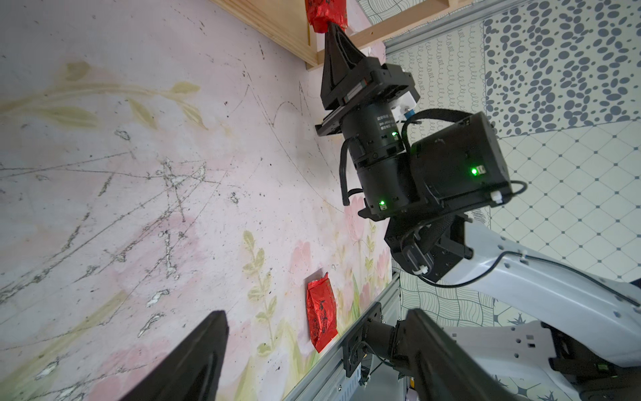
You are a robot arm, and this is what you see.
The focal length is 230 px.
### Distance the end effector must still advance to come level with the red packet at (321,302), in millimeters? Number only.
184

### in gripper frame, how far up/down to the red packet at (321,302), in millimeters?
215 down

